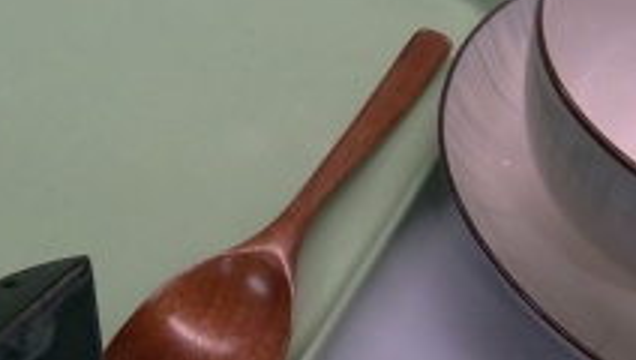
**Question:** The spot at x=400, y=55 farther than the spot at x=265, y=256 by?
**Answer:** 6.0 cm

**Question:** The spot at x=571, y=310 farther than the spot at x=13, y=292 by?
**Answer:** 8.2 cm

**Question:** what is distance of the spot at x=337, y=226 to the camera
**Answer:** 20.4 cm

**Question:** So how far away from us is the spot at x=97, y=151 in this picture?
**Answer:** 22.9 cm

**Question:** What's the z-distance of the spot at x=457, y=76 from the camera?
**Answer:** 20.7 cm

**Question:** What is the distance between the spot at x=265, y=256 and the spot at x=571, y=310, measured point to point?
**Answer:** 8.5 cm

